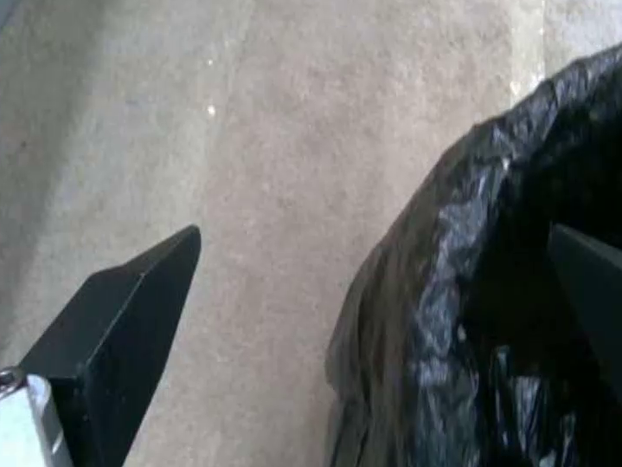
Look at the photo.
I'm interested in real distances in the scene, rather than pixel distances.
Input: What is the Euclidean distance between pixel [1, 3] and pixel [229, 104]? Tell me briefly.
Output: I get 241 mm.
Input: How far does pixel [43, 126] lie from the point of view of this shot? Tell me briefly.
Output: 437 mm.
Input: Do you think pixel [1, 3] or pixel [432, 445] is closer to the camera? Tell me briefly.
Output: Looks like pixel [432, 445].
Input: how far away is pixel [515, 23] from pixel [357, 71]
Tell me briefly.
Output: I get 207 mm.
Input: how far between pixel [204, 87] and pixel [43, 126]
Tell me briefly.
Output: Somewhere around 159 mm.
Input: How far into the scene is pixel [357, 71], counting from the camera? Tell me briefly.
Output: Pixel [357, 71] sits about 470 mm away.
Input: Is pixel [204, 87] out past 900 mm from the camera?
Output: no
